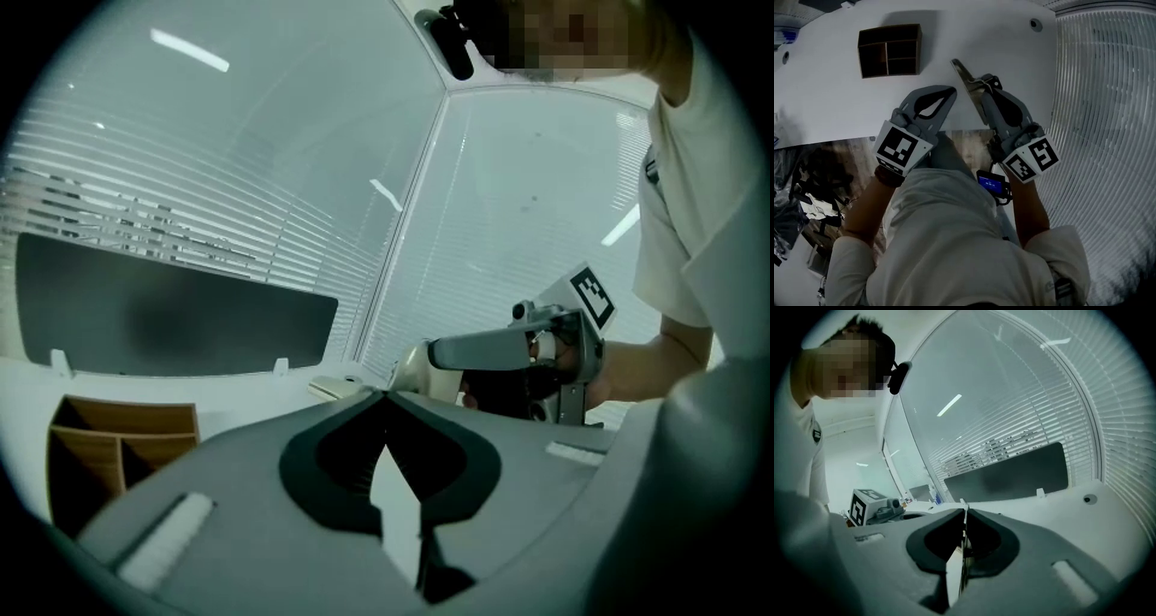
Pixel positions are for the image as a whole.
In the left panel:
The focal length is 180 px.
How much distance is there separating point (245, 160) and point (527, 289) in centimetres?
73.4

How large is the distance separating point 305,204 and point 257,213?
0.12 meters

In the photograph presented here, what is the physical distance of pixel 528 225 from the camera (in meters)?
0.41

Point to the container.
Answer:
[114,444]

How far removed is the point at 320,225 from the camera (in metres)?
0.46

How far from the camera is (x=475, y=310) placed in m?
0.48

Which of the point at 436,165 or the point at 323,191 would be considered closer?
the point at 323,191

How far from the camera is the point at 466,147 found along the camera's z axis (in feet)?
1.64

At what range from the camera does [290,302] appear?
0.46 metres

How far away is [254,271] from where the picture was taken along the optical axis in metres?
0.37

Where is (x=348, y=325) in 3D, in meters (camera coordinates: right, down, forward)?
(-0.137, 0.076, 0.666)

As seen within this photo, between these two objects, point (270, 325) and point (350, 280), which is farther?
point (350, 280)

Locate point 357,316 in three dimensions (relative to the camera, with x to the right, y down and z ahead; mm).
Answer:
(-106, 45, 671)

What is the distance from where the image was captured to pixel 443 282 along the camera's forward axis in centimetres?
53.7

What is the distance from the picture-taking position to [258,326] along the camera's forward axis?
402 millimetres

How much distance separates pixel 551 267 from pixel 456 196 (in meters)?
0.36

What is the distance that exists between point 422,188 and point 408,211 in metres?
0.10

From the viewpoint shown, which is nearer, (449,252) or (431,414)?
(431,414)
